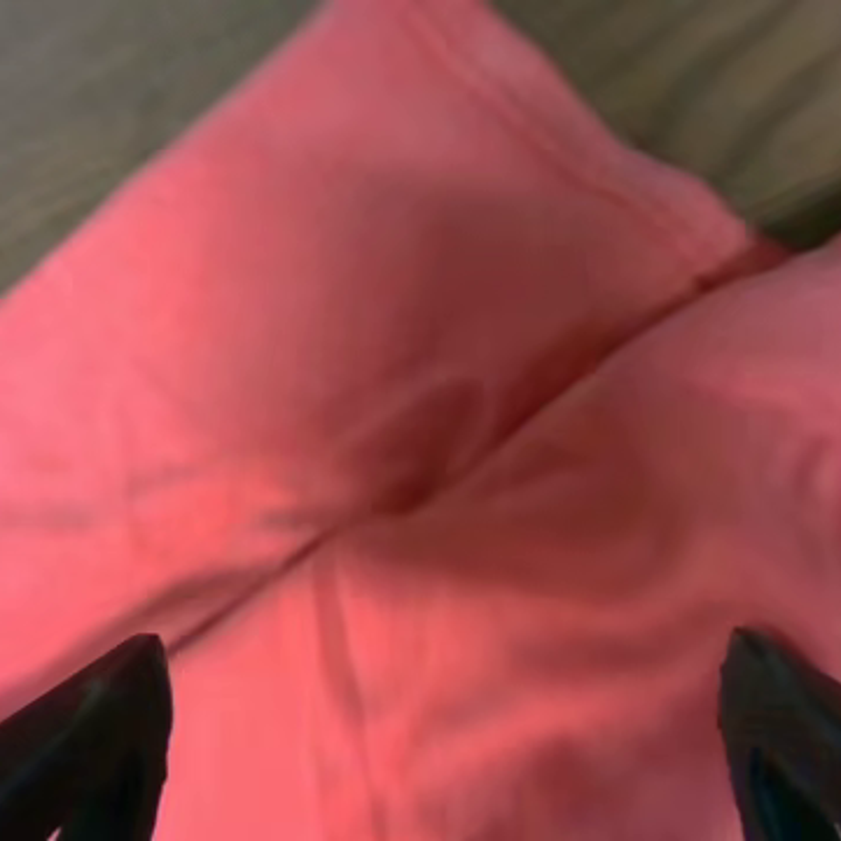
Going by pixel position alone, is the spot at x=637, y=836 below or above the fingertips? In the shot, the spot at x=637, y=836 is below the fingertips.
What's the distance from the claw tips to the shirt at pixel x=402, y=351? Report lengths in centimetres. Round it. The fingertips are 12 centimetres from the shirt at pixel x=402, y=351.
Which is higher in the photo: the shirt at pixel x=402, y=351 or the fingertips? In the photo, the shirt at pixel x=402, y=351 appears higher than the fingertips.
